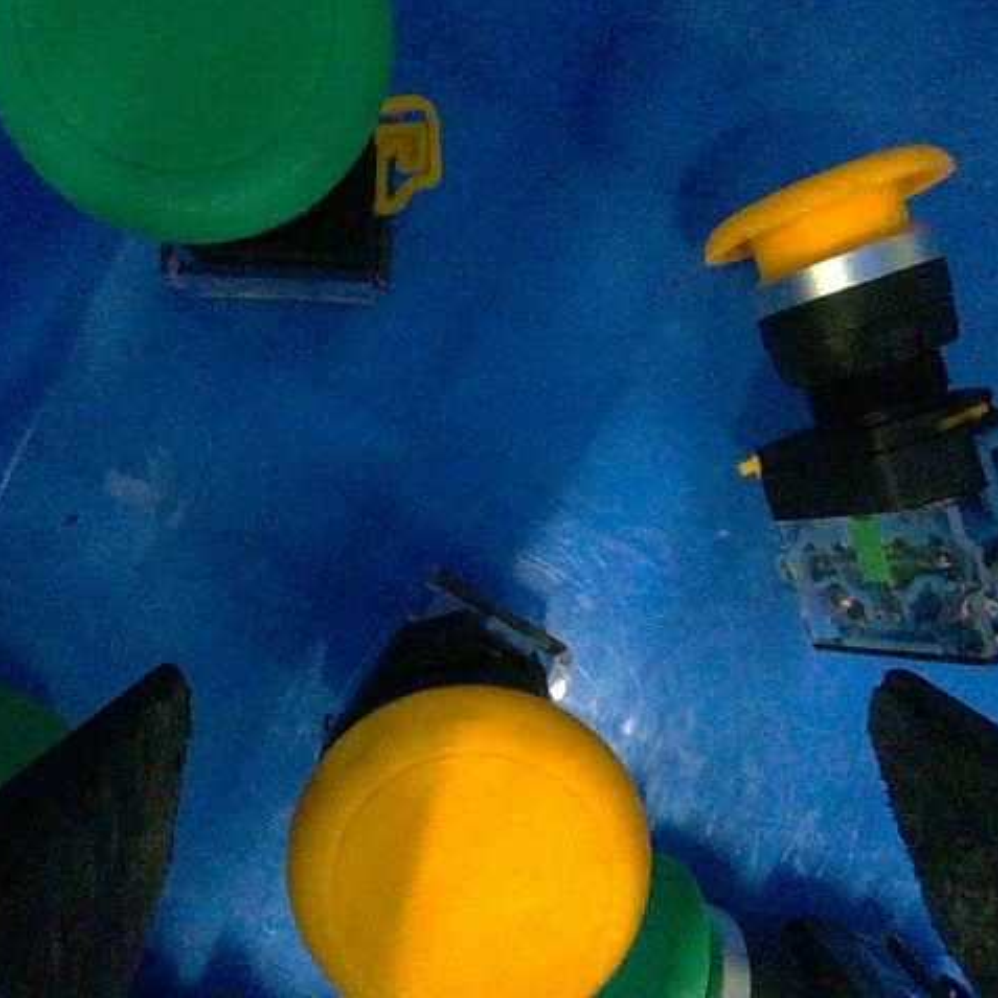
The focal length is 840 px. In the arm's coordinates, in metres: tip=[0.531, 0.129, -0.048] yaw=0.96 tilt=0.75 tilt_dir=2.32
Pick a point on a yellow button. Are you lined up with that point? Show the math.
Yellow button: pixel (469, 842)
Going straight down, the gripper lands at: (517, 683)
Offset right in the picture ≈ -0.009 m
Offset up in the picture ≈ -0.016 m
Picture right, in the arm's axes = (cos(yaw), sin(yaw)) = (cos(0.96), sin(0.96)) = (0.574, 0.819)
Picture up, in the arm's axes = (-sin(yaw), cos(yaw)) = (-0.819, 0.574)
Move = offset right × picture right + offset up × picture up = -0.009 × (0.574, 0.819) + (-0.016) × (-0.819, 0.574) = (0.008, -0.017) m
Goal = tip + move = (0.531, 0.129) + (0.008, -0.017) = (0.539, 0.112) m
Length of the move = √(0.008² + (-0.017)²) = 0.019 m
Lined up (within 0.02 m)? 0.019 < 0.02, so yes
